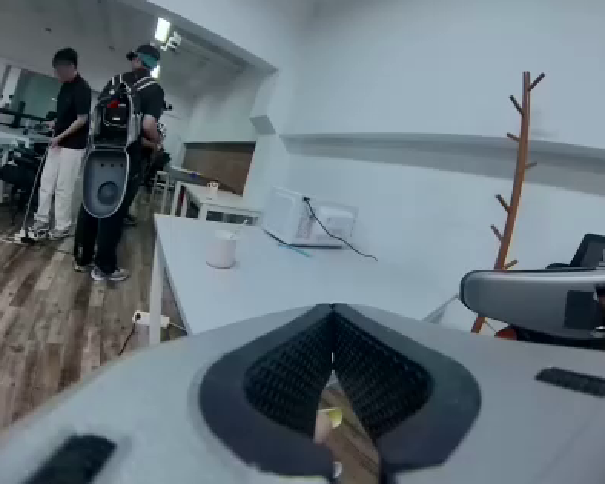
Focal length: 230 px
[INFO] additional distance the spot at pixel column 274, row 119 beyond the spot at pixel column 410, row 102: 2.9 ft
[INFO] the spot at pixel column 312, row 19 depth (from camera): 6.0 ft
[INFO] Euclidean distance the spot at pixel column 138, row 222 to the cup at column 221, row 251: 9.9 ft
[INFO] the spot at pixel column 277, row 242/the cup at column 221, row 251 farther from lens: the spot at pixel column 277, row 242
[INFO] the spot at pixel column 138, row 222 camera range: 9.5 ft
